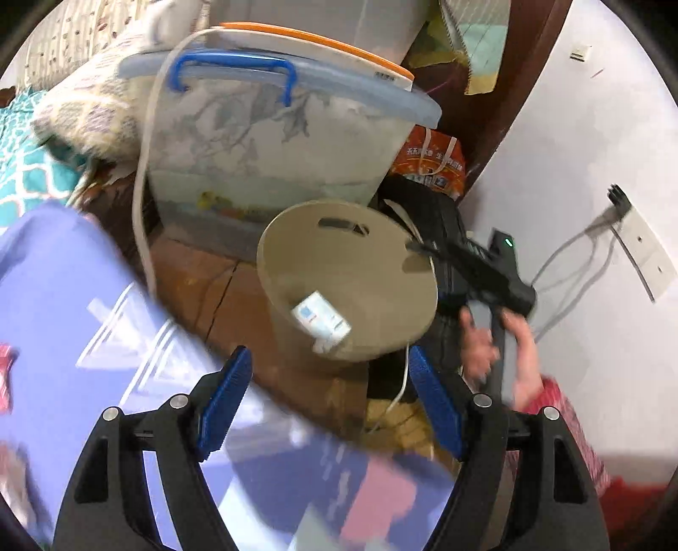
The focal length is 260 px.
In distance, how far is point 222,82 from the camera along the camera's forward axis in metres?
0.216

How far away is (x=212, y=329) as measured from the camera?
425 millimetres

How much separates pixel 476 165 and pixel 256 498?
1.187 metres

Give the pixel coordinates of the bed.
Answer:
(55, 296)

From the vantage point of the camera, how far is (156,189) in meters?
0.376

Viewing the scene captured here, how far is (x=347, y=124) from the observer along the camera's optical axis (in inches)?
9.66

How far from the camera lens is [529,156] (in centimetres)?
62.7

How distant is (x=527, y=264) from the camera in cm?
62.6

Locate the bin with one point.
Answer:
(381, 254)

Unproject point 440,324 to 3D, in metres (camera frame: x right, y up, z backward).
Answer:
(0.232, -0.088, -0.523)

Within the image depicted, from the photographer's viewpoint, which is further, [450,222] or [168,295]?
[450,222]

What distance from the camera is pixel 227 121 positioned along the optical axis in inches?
10.40

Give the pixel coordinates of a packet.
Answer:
(320,315)

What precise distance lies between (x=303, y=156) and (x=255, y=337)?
308 mm

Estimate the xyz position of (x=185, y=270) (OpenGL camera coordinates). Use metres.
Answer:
(-0.298, 0.027, -0.465)

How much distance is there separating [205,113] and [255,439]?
35.8cm

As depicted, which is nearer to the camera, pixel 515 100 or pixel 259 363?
pixel 259 363

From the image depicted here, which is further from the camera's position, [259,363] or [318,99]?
[259,363]

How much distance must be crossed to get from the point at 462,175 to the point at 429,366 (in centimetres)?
107.2

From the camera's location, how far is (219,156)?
30.7cm
